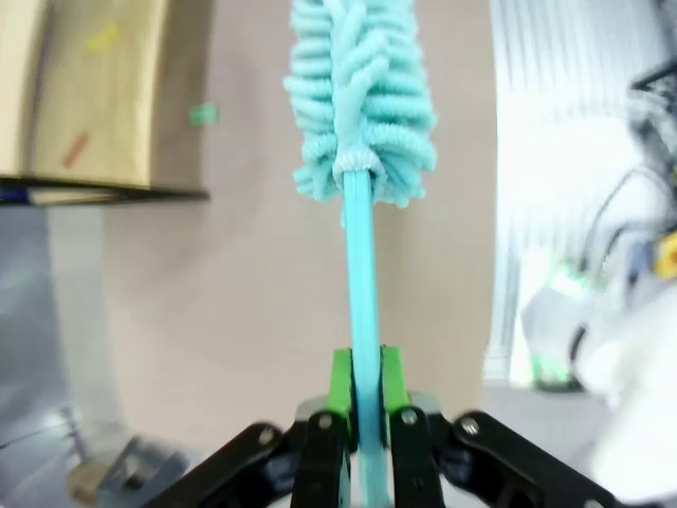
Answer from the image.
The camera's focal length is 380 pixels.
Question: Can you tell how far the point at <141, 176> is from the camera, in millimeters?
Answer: 356 mm

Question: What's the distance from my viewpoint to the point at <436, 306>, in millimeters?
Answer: 514 mm

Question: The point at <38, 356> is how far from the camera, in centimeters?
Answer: 158.9 cm

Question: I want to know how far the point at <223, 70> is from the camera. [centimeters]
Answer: 49.0 cm

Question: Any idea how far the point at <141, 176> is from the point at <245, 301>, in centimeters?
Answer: 24.0 cm

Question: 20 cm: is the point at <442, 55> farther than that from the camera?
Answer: yep

